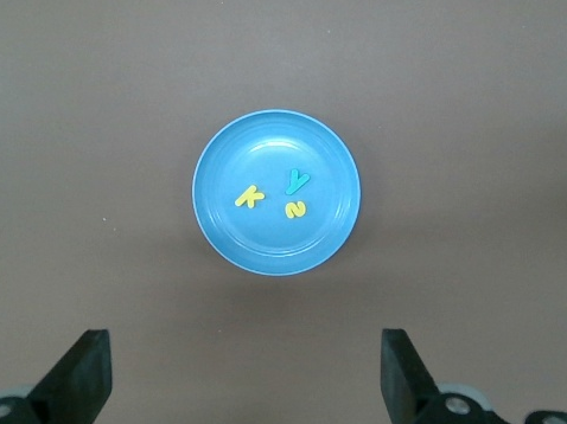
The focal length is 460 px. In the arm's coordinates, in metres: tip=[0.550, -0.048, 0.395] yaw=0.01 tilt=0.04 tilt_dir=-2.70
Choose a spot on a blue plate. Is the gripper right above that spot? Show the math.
Blue plate: at (276, 179)
Going straight down, the gripper lands at: (281, 183)
Offset right in the image ≈ -0.005 m
Offset up in the image ≈ 0.004 m
Image right, in the arm's axes = (cos(yaw), sin(yaw)) = (cos(0.01), sin(0.01)) = (1.000, 0.010)
Image up, in the arm's axes = (-sin(yaw), cos(yaw)) = (-0.010, 1.000)
Move = offset right * image right + offset up * image up = -0.005 * (1.000, 0.010) + 0.004 * (-0.010, 1.000) = (-0.005, 0.004) m
New position = tip + move = (0.550, -0.048) + (-0.005, 0.004) = (0.545, -0.044) m
Length of the move = sqrt((-0.005)^2 + 0.004^2) = 0.006 m
Lined up (within 0.02 m)? 0.006 < 0.02, so yes
